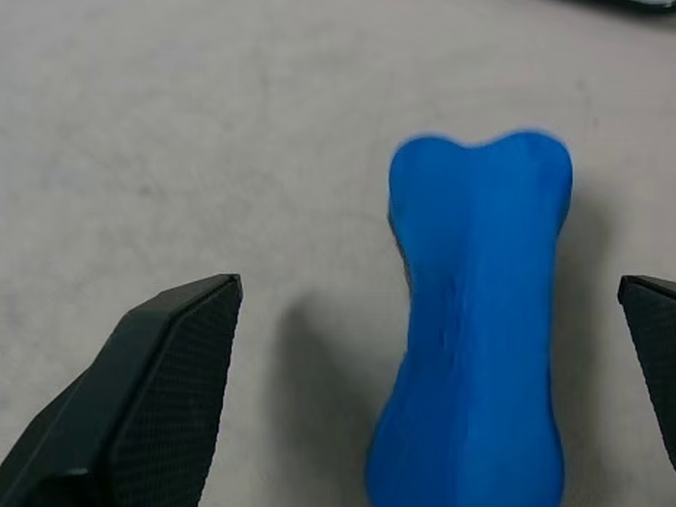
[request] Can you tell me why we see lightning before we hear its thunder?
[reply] Light travels much faster than sound.
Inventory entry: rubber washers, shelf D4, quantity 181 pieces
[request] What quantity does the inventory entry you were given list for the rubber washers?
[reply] 181 pieces
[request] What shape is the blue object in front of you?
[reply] Like a bone
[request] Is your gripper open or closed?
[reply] Open
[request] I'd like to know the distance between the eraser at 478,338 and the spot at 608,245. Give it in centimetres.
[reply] 4.2cm
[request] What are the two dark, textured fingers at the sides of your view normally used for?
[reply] Gripping objects
